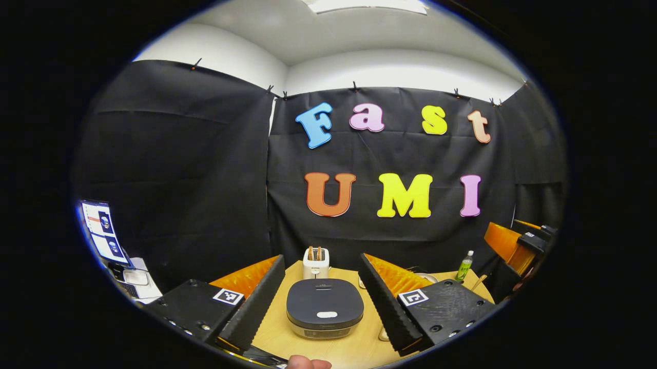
(1) Calculate the distance from the spot at (268, 239) to the spot at (297, 117).
1: 1.489 meters 2: 0.985 meters
Solution: 2
(2) How big is the depth gap between the spot at (265, 85) and the spot at (268, 239)?
1: 0.088 meters 2: 0.040 meters 3: 0.019 meters 4: 0.191 meters
Solution: 4
(3) What's the depth to the spot at (376, 254)?
1: 1.492 meters 2: 0.860 meters
Solution: 2
(4) In this picture, how far from the camera is the spot at (336, 167)?
1: 0.981 meters 2: 0.429 meters 3: 0.283 meters 4: 0.649 meters
Solution: 1
(5) Which of these is closer to the viewer: the spot at (297, 117) or the spot at (437, 147)?
1: the spot at (297, 117) 2: the spot at (437, 147)
Solution: 2
